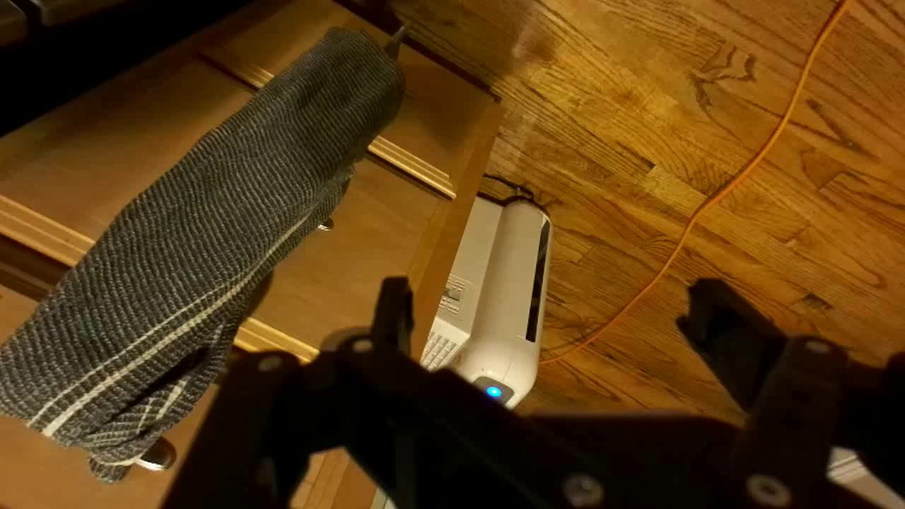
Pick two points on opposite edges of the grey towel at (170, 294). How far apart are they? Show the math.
Actual size ~ 39.8 cm
Edges: (46, 435), (383, 52)
Size in pixels = sqrt((383 - 46)**2 + (435 - 52)**2) = 510 px
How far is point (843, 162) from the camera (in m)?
0.972
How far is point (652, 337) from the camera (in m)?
1.342
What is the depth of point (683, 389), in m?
1.447
